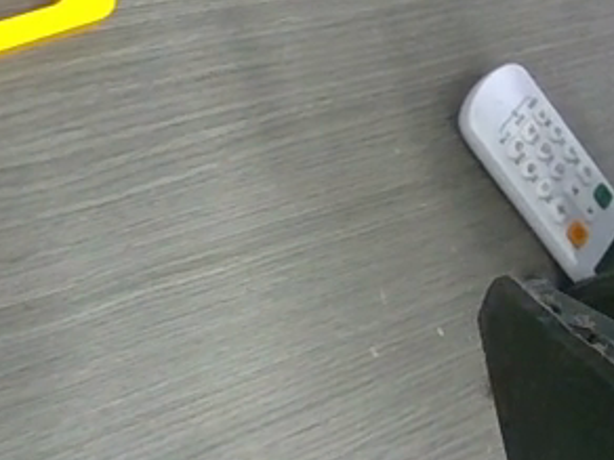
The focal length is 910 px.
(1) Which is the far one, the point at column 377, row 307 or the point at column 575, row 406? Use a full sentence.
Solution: For the point at column 377, row 307 versus the point at column 575, row 406, the deeper object is the point at column 377, row 307.
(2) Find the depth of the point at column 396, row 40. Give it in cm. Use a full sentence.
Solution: Relative to the camera, the point at column 396, row 40 sits at a depth of 39.7 cm.
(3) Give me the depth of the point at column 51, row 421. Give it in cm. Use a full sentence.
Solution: The distance from the camera to the point at column 51, row 421 is 30.4 cm.
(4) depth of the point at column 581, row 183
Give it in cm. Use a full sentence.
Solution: The point at column 581, row 183 lies at roughly 41.4 cm from the camera.
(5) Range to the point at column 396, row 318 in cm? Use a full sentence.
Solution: The distance between the lens and the point at column 396, row 318 is 37.9 cm.
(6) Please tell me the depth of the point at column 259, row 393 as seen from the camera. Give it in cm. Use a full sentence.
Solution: Along the camera's viewing axis, the point at column 259, row 393 is 34.4 cm out.
